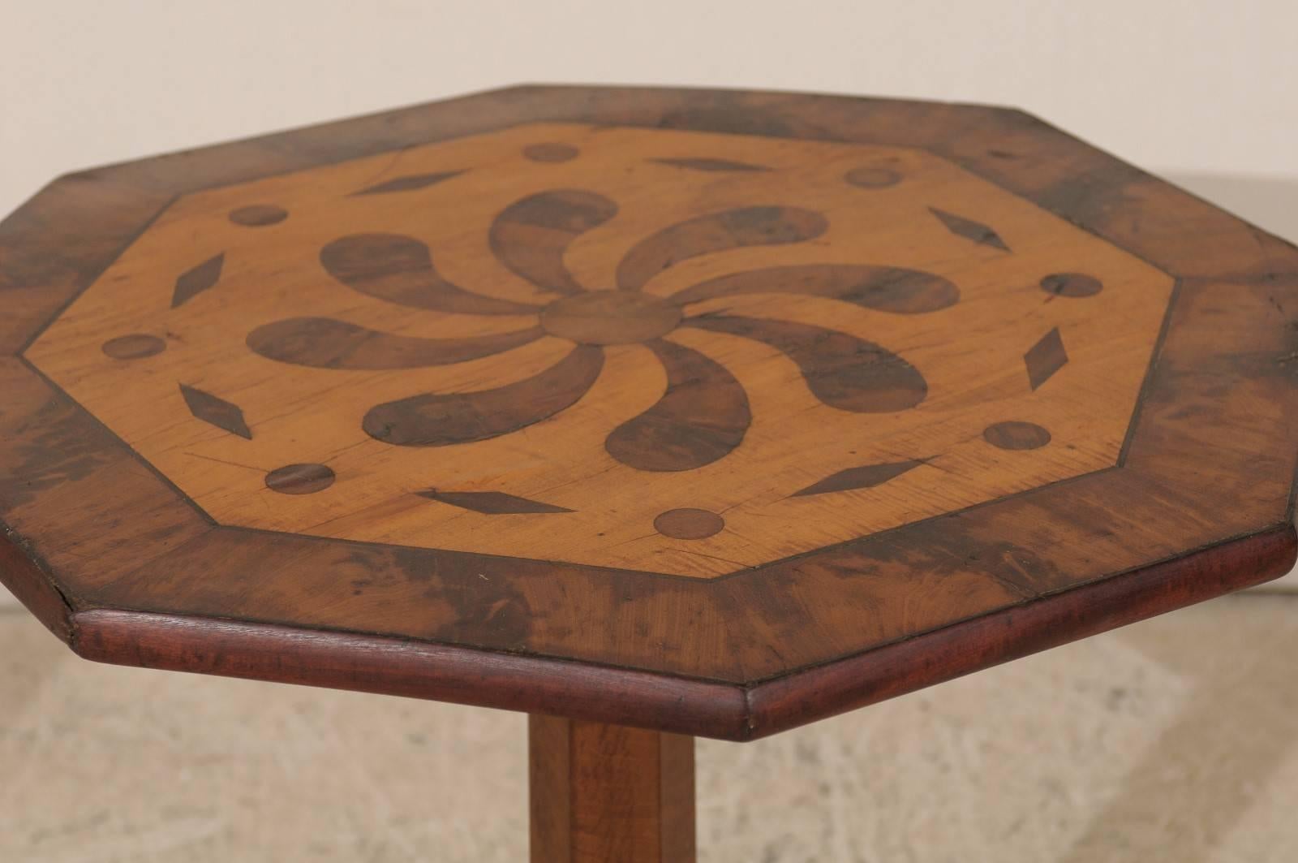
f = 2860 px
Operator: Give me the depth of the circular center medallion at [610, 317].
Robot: About 119.5 cm.
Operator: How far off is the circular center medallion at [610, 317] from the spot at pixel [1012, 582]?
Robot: The distance is about 27.4 cm.
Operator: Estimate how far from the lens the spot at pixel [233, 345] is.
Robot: It's about 116.6 cm away.
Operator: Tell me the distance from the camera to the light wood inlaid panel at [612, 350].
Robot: The depth is 116.3 cm.
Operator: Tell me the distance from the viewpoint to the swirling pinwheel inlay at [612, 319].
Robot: 119.4 cm or so.
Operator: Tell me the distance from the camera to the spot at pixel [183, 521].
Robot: I'd say 102.5 cm.
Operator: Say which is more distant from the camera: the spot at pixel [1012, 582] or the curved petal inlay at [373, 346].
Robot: The farther one is the curved petal inlay at [373, 346].
